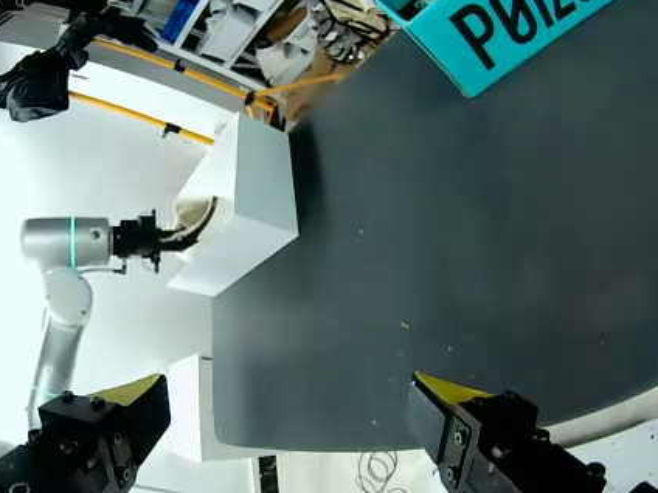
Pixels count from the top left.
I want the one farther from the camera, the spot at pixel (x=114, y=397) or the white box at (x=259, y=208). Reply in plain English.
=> Probably the white box at (x=259, y=208).
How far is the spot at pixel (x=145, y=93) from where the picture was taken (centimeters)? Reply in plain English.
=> 180.6 cm, roughly.
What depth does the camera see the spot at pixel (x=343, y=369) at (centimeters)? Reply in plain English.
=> Looks like 45.6 cm.
